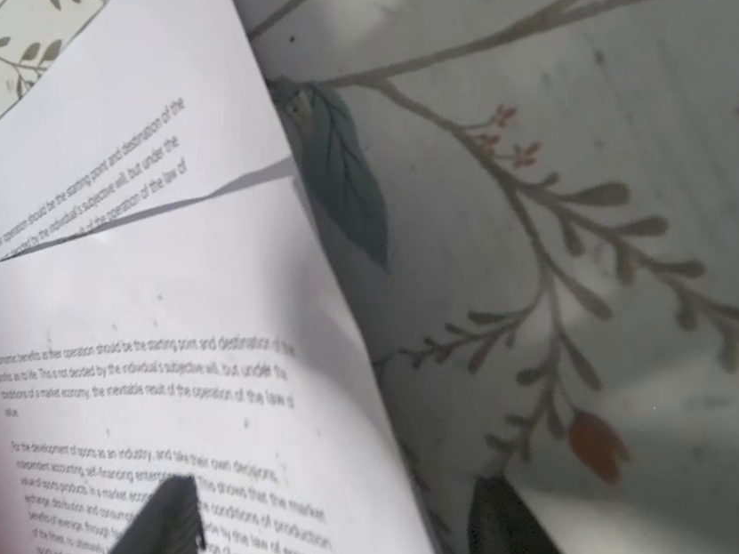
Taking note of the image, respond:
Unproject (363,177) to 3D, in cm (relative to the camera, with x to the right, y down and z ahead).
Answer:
(-0.1, -1.8, 11.1)

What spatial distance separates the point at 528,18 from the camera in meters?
0.088

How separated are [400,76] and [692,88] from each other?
44 mm

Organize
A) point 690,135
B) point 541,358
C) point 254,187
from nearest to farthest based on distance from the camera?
1. point 690,135
2. point 541,358
3. point 254,187

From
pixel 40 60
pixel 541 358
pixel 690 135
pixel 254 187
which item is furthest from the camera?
pixel 40 60

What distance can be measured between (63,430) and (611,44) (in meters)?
0.183

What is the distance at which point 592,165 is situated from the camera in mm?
90

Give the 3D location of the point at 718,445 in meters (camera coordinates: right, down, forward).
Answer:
(0.049, 0.021, 0.093)

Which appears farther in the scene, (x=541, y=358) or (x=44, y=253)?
(x=44, y=253)

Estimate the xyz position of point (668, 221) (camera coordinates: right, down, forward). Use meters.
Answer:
(0.042, -0.008, 0.087)

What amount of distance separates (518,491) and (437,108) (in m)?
0.063

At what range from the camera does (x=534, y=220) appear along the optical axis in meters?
0.097

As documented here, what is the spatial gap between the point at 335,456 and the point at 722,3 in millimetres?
102

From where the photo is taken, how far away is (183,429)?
0.517 feet

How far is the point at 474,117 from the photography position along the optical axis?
0.097 m

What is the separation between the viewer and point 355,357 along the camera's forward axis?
0.123 metres

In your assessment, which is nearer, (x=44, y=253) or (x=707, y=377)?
(x=707, y=377)

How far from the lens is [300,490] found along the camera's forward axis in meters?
0.140

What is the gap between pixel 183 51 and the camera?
0.413ft

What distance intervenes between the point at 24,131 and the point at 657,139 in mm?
164

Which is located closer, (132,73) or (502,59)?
(502,59)

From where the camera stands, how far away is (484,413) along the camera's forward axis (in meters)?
0.111

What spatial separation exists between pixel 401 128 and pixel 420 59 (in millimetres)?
12
